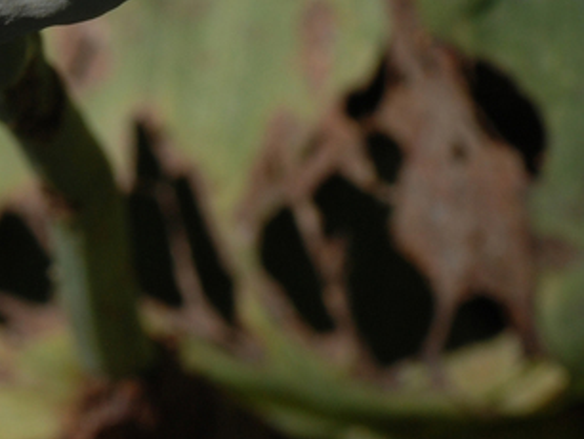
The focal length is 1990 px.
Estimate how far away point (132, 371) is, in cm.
27.1
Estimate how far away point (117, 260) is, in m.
0.243
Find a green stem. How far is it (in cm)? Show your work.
Location: (71, 203)
Opposite edges: (10, 42), (136, 371)
Span in the image = √((136 - 10)² + (371 - 42)²) = 352 px
Real span ≈ 4.0 cm
Distance = focal length · real span / span in the image = 1990 · 4.0 / 352 = 22.6 cm
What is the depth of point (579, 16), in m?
0.279
